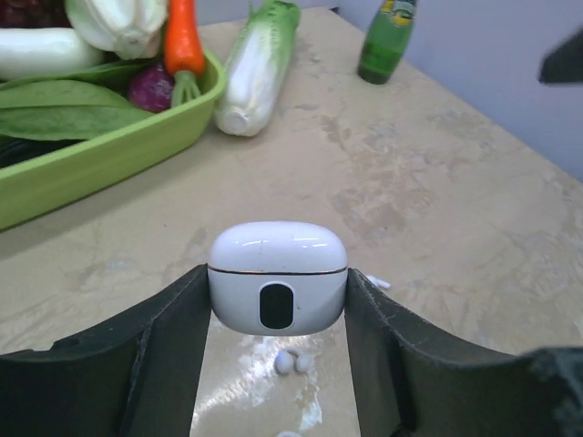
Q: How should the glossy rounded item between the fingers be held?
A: Gently, by its sides, without squeezing hard.
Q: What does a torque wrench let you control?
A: It lets you control how much turning force is applied to a bolt or nut.
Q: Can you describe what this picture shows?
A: Black gripper fingers hold a small white case above a mottled beige table, with vegetables and a green bottle in the background.
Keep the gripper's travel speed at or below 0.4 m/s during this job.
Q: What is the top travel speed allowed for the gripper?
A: The top travel speed allowed is 0.4 m/s.
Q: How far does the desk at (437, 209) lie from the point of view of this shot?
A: 0.446 m
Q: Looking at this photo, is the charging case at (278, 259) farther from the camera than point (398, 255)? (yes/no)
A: no
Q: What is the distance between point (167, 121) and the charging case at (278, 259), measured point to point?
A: 0.262 m
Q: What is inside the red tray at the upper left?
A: The tray is actually green, and it holds vegetables.
